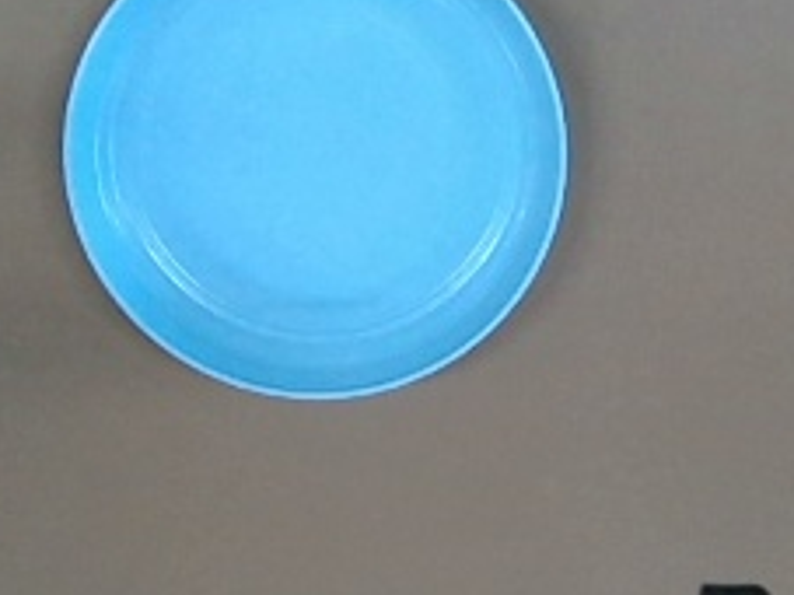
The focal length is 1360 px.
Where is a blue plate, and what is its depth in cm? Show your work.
Position in the image: (316, 131)
Edge pixels: (64, 152), (564, 152)
Size in the image = 564 − 64 = 500 px
Actual size ≈ 19.6 cm
Depth = focal length × actual size / size in the image = 1360 × 19.6 / 500 = 53.3 cm
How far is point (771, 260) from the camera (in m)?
0.56
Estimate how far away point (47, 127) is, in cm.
55.3
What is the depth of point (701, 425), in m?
0.58
